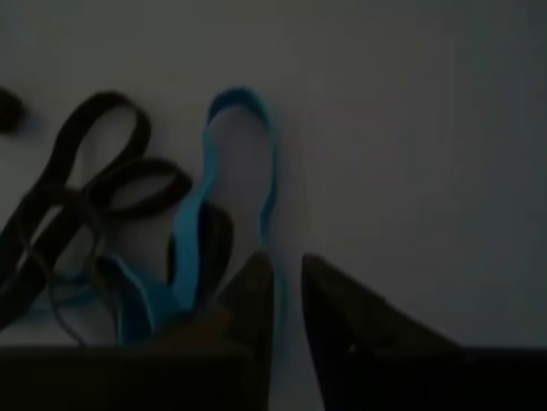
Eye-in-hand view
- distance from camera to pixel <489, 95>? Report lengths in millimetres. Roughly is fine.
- Roughly 182 millimeters
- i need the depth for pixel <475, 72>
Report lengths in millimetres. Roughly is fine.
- Roughly 186 millimeters
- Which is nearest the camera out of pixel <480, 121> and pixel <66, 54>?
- Pixel <480, 121>
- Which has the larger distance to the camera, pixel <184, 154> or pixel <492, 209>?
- Pixel <184, 154>
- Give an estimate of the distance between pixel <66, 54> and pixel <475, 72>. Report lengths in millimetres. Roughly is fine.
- Roughly 250 millimeters
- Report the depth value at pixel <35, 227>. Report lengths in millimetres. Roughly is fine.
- Roughly 196 millimeters
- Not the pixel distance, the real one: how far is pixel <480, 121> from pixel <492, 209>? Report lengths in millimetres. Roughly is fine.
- Roughly 43 millimeters
